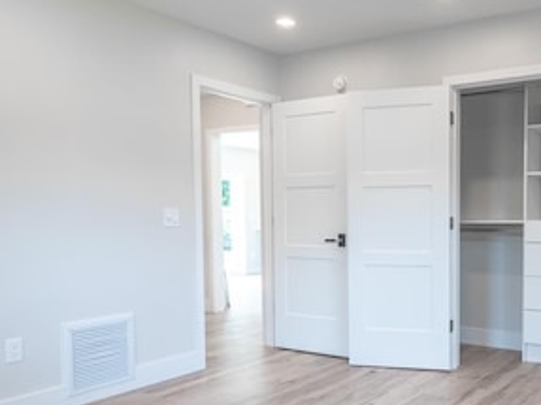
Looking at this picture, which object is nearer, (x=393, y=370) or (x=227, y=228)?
(x=393, y=370)

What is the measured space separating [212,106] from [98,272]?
3.44 m

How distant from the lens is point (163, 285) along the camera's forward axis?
4.04 meters

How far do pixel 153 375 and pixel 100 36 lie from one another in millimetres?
2254

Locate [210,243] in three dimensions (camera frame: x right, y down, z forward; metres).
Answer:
(-0.67, 0.52, 6.80)

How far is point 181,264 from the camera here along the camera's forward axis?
13.6 feet

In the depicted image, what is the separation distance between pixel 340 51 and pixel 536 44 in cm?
164

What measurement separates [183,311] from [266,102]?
6.24ft

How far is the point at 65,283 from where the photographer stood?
3539 millimetres

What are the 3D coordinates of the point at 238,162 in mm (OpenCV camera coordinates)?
(-550, -777, 11482)

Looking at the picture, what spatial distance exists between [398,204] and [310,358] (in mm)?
1446

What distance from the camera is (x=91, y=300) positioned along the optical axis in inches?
144

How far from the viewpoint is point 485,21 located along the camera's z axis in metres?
3.88

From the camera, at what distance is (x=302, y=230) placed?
460 centimetres

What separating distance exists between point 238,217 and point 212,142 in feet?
15.5

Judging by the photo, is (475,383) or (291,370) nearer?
(475,383)

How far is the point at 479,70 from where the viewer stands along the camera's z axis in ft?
12.8

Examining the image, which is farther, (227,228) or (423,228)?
(227,228)

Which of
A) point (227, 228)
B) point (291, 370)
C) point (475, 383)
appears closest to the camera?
point (475, 383)

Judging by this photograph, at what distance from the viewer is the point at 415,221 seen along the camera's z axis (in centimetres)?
389

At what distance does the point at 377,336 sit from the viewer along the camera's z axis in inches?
158

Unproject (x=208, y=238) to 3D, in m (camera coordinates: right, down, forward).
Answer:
(-0.69, 0.45, 6.81)

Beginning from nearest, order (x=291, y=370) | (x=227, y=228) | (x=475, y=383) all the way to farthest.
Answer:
(x=475, y=383) < (x=291, y=370) < (x=227, y=228)
